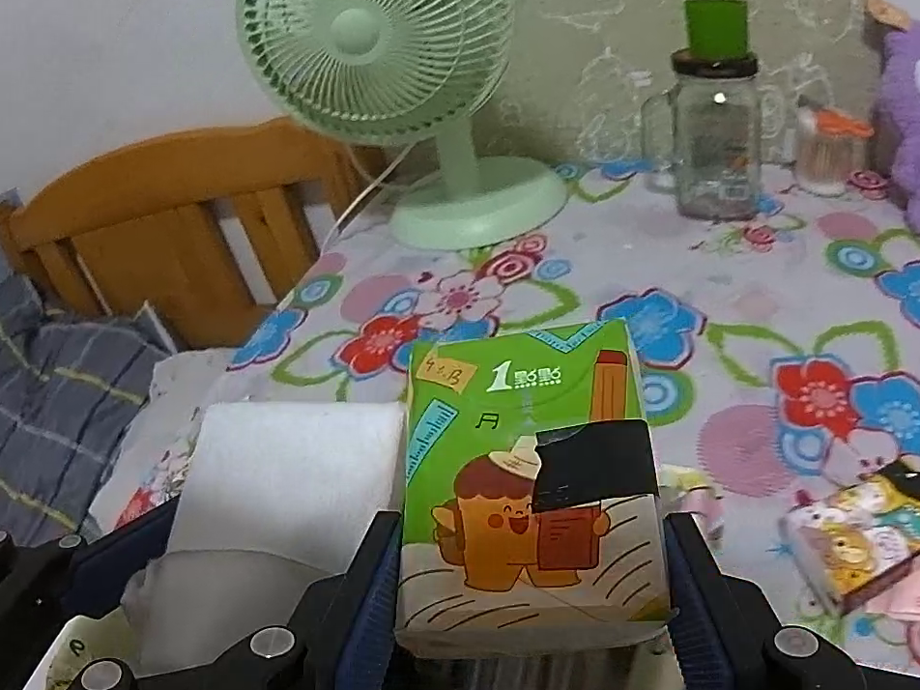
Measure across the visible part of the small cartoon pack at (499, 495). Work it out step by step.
Real size ≈ 4.9 cm
Edges: (403, 505), (655, 479)
Apparent size = √((655 - 403)² + (505 - 479)²) = 253 px
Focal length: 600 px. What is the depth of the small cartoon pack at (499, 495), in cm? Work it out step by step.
Depth = focal length · real size / apparent size = 600 · 4.9 / 253 = 11.6 cm
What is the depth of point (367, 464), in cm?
13.9
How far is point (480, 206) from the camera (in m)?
0.517
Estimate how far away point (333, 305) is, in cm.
47.2
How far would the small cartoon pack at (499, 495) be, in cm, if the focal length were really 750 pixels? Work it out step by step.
Depth = focal length · real size / apparent size = 750 · 4.9 / 253 = 14.5 cm
